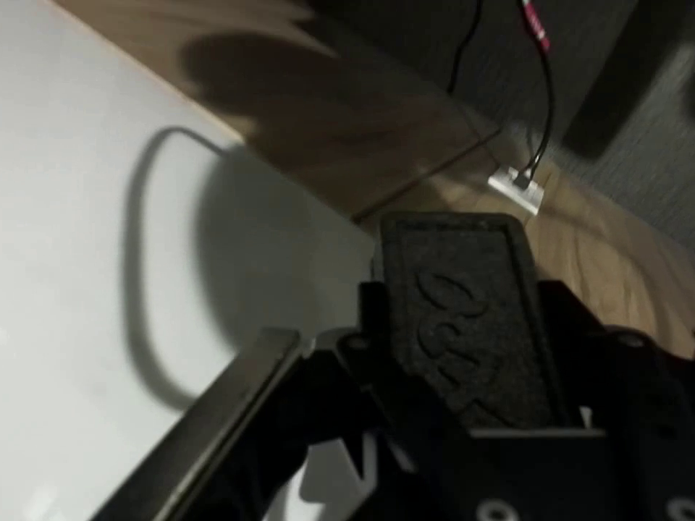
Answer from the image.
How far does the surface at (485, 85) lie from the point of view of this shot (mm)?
Estimated at 1134 mm.
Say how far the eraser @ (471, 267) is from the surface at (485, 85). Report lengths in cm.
About 107 cm.
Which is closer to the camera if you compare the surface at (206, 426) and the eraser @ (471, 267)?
Closer: the surface at (206, 426)
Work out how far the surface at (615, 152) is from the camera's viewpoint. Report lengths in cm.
Close to 113 cm.
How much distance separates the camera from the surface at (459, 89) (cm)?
It's 116 cm away.
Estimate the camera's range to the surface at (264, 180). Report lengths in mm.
Somewhere near 457 mm.
